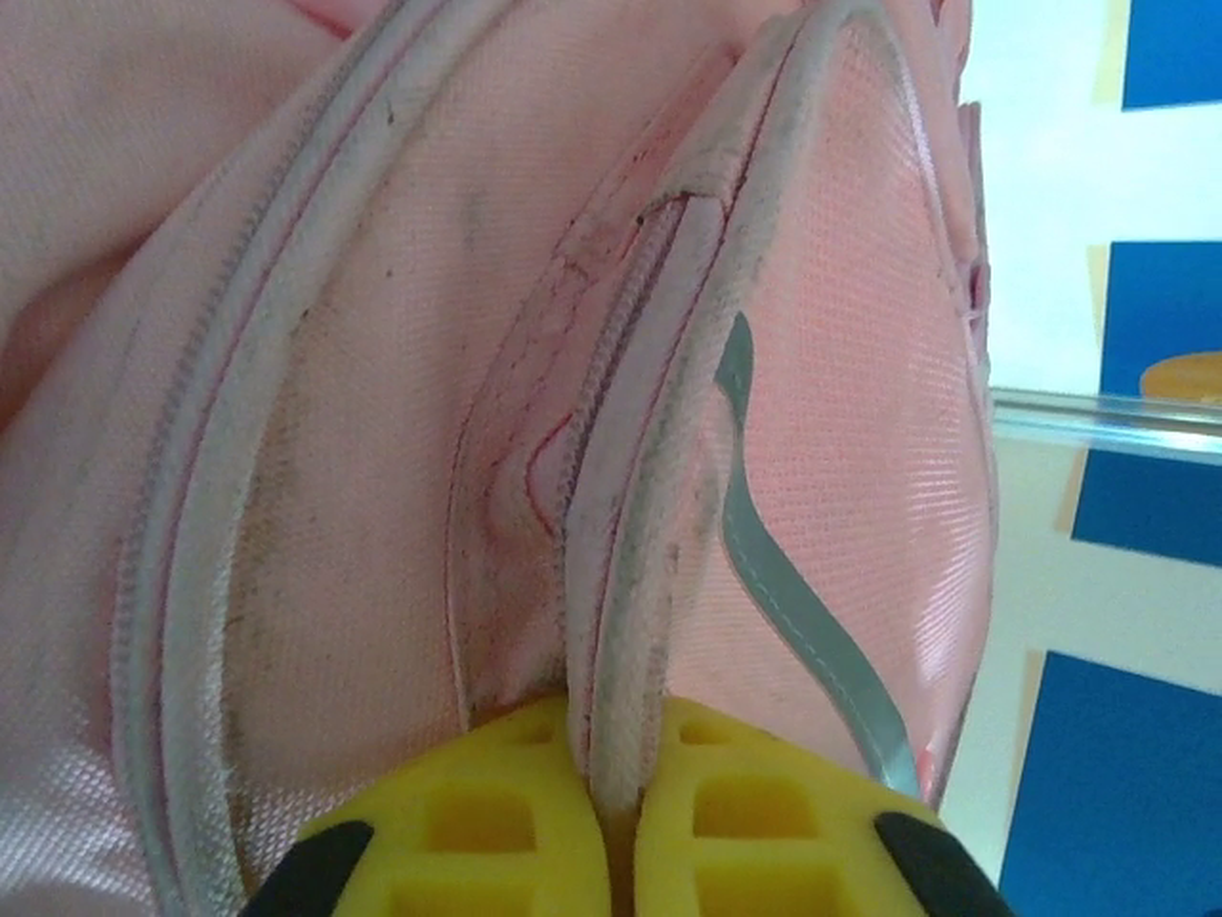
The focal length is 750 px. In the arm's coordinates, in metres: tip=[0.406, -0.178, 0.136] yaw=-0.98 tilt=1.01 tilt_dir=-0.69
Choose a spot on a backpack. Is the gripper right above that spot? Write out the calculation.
Backpack: pixel (631, 629)
Where the gripper would land: (489, 682)
Error right in the picture ≈ -0.015 m (measured in the arm's xy plane; from this camera angle, the point appears right of the landing spot)
Error up in the picture ≈ 0.022 m
Picture right, in the arm's axes = (cos(yaw), sin(yaw)) = (cos(-0.98), sin(-0.98)) = (0.557, -0.830)
Picture up, in the arm's axes = (-sin(yaw), cos(yaw)) = (0.830, 0.557)
Move = error right × picture right + error up × picture up = -0.015 × (0.557, -0.830) + 0.022 × (0.830, 0.557) = (0.010, 0.025) m
Target = tip + move = (0.406, -0.178) + (0.010, 0.025) = (0.416, -0.153) m
Distance to move = √(0.010² + 0.025²) = 0.027 m
Lined up (within 0.02 m)? 0.027 ≥ 0.02, so no
